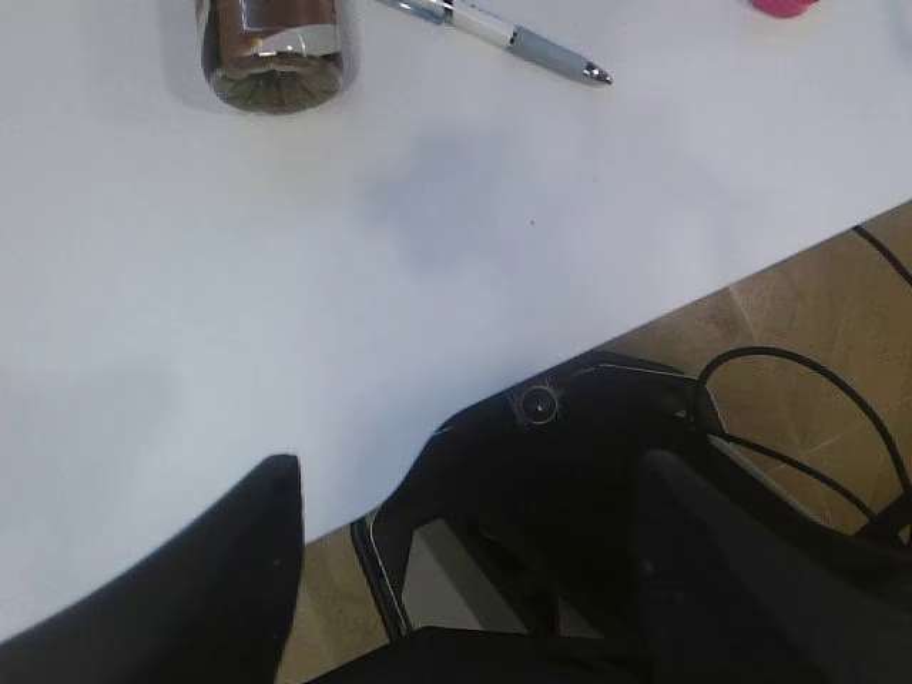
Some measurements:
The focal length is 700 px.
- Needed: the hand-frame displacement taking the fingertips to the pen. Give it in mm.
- 27 millimeters right, 75 millimeters up and 272 millimeters forward in the hand's frame.
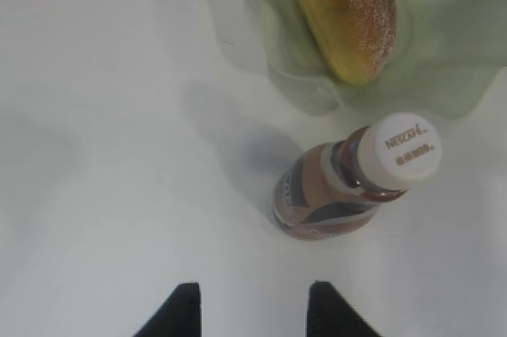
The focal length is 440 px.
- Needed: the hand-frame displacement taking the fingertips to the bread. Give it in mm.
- 72 millimeters right, 71 millimeters up and 237 millimeters forward in the hand's frame.
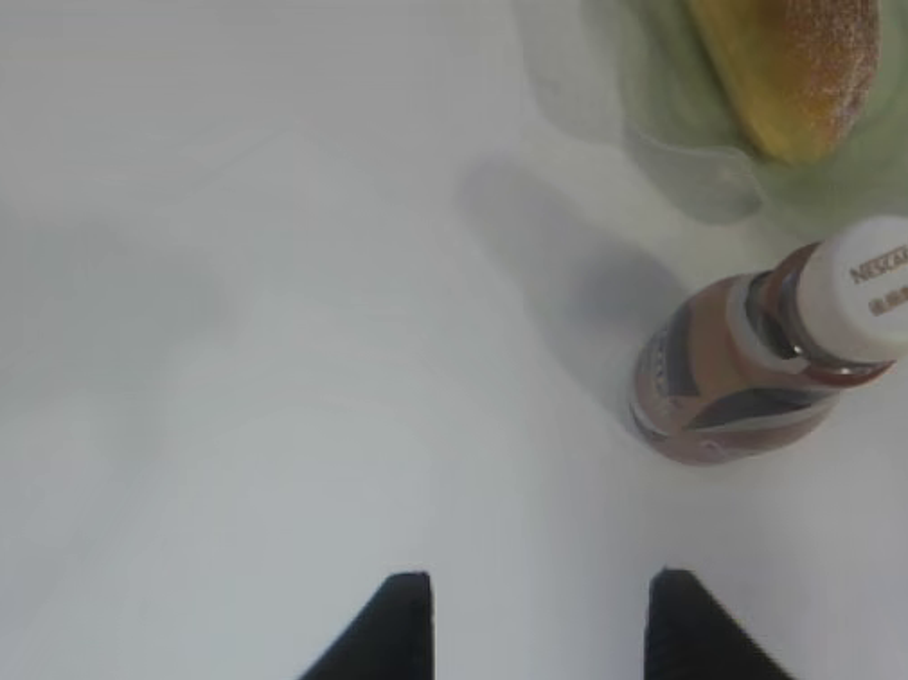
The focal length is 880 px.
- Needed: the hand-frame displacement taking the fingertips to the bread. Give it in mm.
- 96 millimeters right, 72 millimeters up and 247 millimeters forward in the hand's frame.
